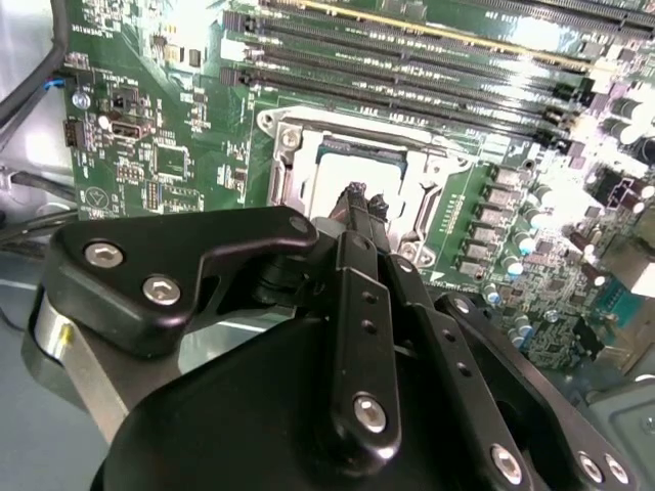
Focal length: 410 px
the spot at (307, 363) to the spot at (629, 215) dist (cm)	20.4
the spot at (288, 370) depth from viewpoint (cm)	7.3
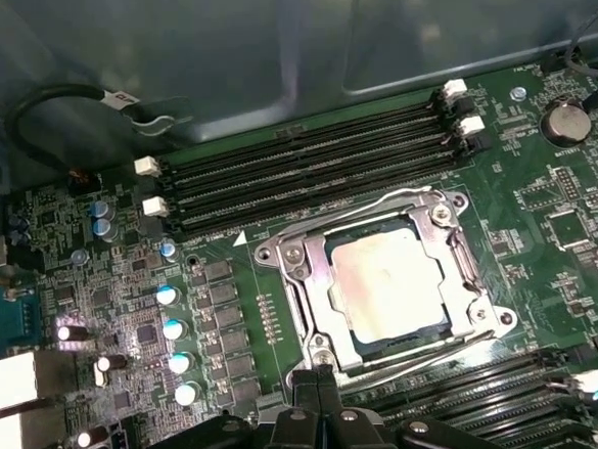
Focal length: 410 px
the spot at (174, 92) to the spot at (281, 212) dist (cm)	6.9
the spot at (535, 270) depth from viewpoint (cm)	18.4
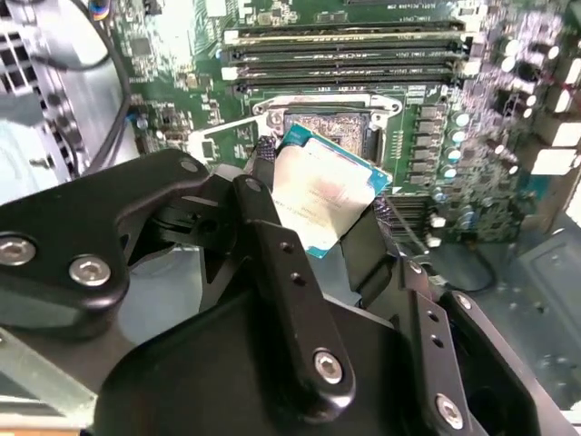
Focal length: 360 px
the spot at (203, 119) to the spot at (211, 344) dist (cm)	22.3
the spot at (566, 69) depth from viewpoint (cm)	21.7
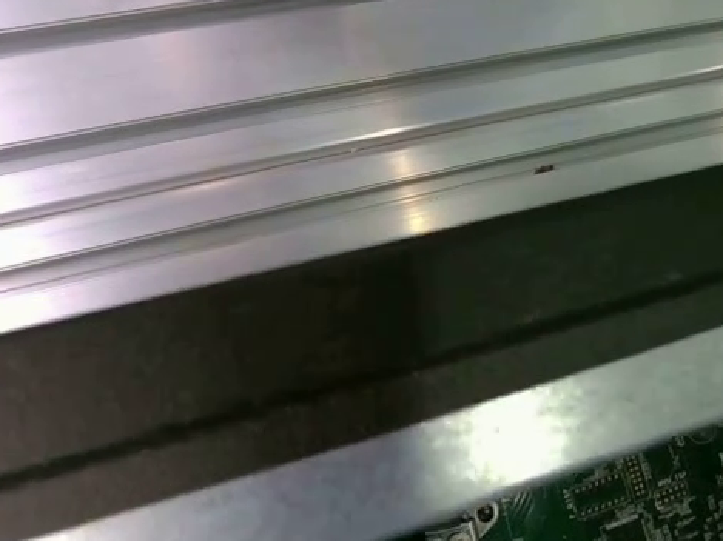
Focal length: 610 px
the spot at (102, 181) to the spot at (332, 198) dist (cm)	7.8
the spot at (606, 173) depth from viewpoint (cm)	24.2
